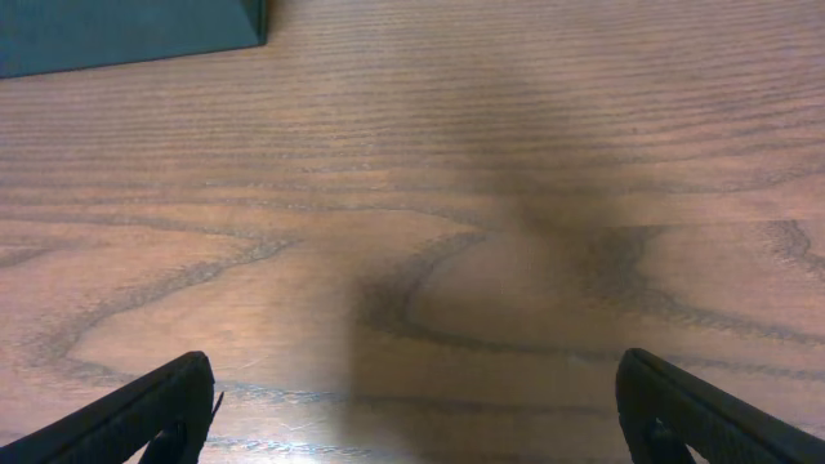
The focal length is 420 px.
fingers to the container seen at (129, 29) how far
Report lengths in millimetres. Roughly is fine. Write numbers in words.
two hundred eighteen millimetres
